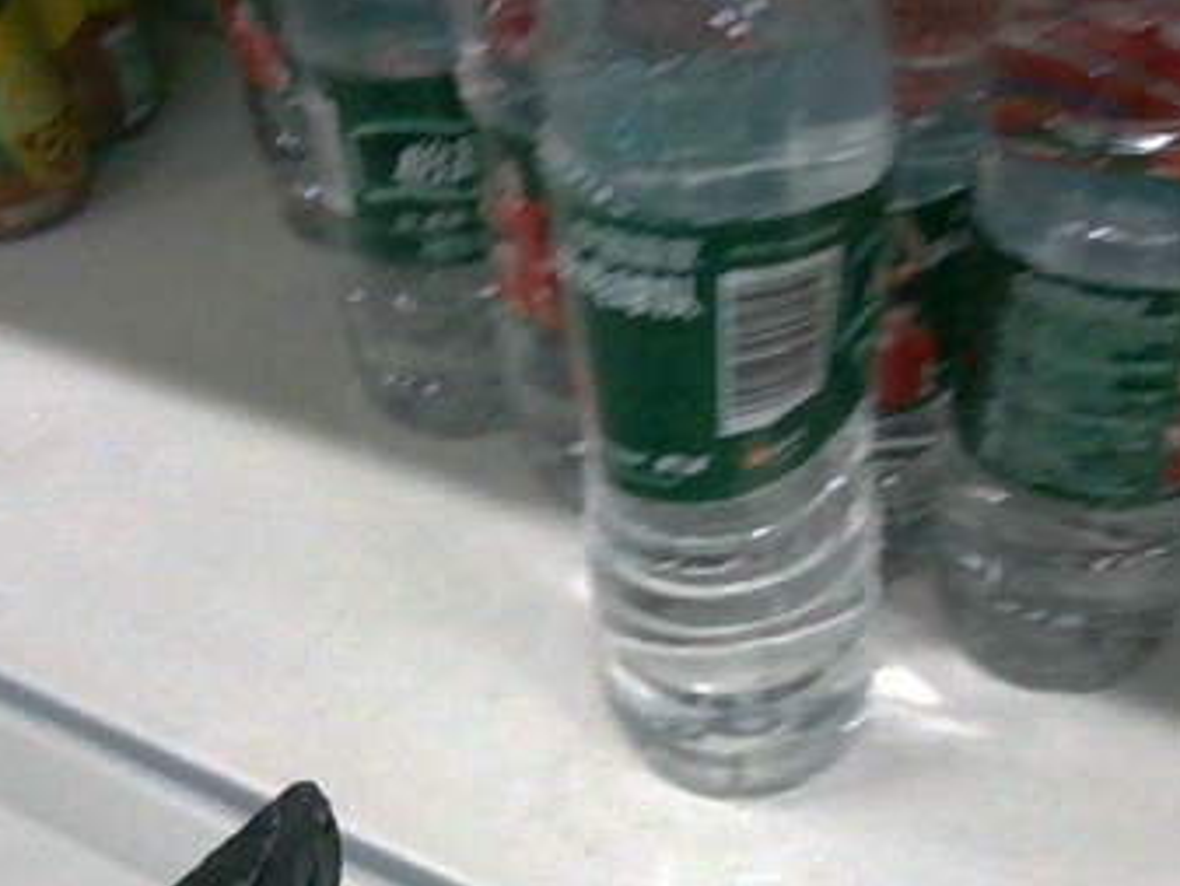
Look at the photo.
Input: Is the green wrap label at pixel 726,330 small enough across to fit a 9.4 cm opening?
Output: yep
